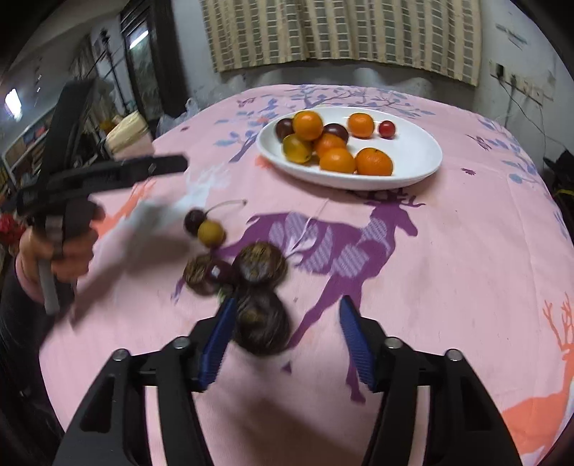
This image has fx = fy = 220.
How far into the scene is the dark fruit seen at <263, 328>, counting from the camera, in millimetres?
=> 127 millimetres.
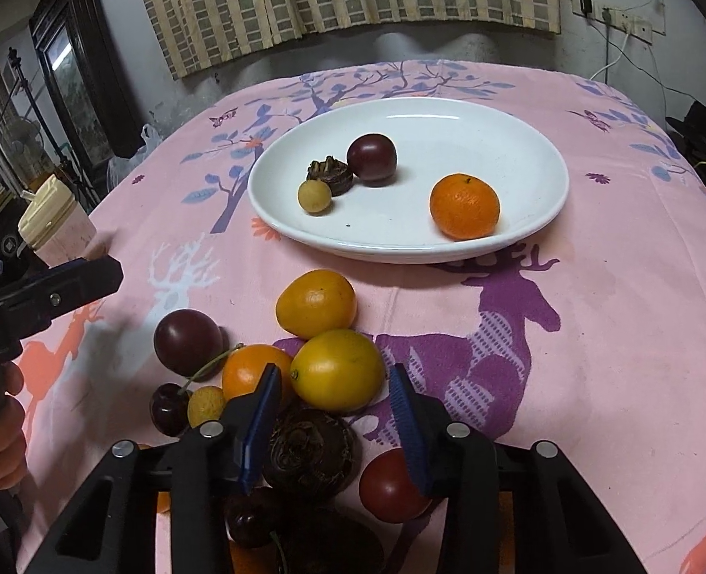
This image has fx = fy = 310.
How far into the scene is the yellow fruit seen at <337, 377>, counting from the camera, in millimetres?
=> 117 millimetres.
